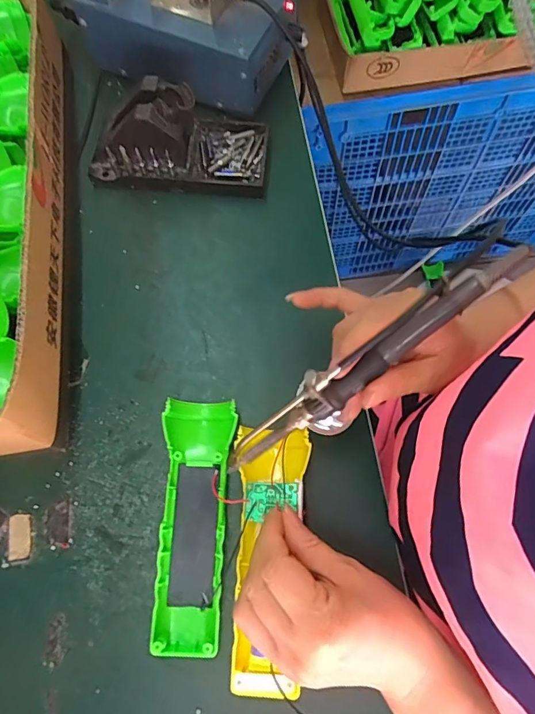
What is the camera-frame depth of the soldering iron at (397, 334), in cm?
25.5
